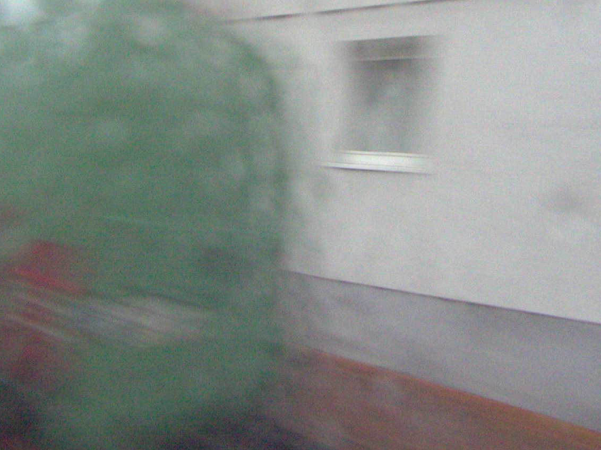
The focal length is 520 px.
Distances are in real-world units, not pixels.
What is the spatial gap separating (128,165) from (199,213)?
0.44 metres

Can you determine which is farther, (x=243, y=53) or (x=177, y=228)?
(x=243, y=53)

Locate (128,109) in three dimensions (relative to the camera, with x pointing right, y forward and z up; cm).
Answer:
(-68, 199, 43)

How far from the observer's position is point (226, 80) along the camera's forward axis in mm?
2517

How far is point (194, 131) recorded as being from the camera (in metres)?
2.32

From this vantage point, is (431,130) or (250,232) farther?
(431,130)

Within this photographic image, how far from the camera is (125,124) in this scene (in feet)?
6.39

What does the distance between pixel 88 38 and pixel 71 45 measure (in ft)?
0.23

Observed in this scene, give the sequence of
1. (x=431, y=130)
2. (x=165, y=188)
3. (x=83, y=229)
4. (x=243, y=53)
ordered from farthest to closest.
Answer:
(x=431, y=130) → (x=243, y=53) → (x=165, y=188) → (x=83, y=229)

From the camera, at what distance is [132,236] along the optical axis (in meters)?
1.99

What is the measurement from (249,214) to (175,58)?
847 millimetres

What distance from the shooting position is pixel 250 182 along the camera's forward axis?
269cm

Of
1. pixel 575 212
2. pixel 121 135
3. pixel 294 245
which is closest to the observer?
pixel 121 135

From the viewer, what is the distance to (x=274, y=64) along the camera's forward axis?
293cm

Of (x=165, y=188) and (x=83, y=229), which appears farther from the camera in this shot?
(x=165, y=188)

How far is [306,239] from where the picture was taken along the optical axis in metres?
3.17

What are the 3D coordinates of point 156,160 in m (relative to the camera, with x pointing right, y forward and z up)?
(-0.59, 2.09, 0.25)

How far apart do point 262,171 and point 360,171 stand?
2.61 meters

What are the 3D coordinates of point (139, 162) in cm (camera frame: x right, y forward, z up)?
(-64, 205, 24)

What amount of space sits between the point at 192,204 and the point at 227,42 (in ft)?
2.63

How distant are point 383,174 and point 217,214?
302 cm

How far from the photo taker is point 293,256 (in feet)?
10.2

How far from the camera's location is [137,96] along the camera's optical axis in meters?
2.04
